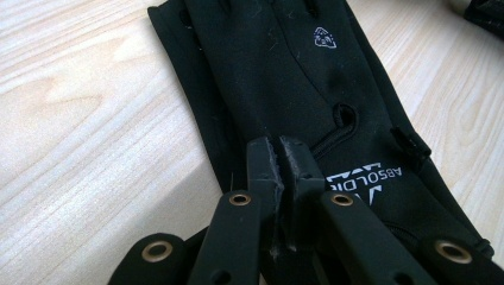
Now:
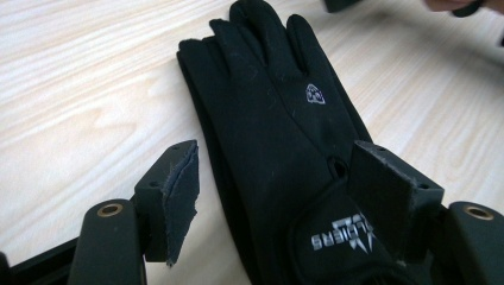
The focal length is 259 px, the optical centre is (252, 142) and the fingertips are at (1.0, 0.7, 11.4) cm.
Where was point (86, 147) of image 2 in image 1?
[37, 128]
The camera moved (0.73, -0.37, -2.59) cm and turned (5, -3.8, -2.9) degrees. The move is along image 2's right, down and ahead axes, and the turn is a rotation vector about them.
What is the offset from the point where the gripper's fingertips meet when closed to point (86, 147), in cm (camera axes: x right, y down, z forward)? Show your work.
Same point in image 1: (37, 128)
Lens distortion: small
Without the rotation = (37, 128) rotated by (-5, 3.8, 2.9) degrees = (65, 141)
Parallax in x = 65 - 86 = -21 px
Pixels from centre = 65 - 252 = -187 px
Depth = (focal length × move right - pixels from centre × move ahead) / parallax = (259 × 0.73 - (-187) × (-2.59)) / (-21) = (189.07 - 484.33) / (-21) = -295.26 / (-21) = 14.1 cm
Right of the camera = (x - centre x) × depth / focal length = (86 - 252) × 14.1 / 259 = -9.0 cm
Down from the camera = (y - centre y) × depth / focal length = (147 - 142) × 14.1 / 259 = 0.3 cm
Offset = (right, down, depth) - fingertips = (-9.0, 0.3, 14.1) - (1.0, 0.7, 11.4) = (-10.0, -0.4, 2.7) cm
Would the fingertips close on that exact spot? no
